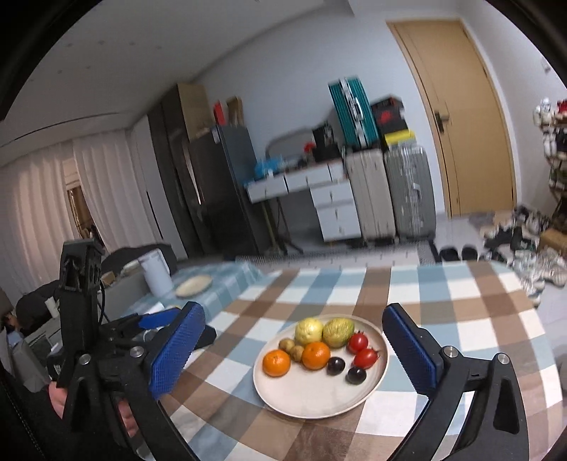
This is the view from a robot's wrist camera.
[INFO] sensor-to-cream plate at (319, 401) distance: 23 cm
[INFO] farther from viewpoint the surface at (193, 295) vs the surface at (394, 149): the surface at (394, 149)
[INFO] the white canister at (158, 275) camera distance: 99 cm
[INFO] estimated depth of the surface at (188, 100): 206 cm
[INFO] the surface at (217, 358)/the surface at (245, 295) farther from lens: the surface at (245, 295)
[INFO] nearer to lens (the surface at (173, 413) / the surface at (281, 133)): the surface at (173, 413)
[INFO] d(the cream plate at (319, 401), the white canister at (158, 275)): 107 cm
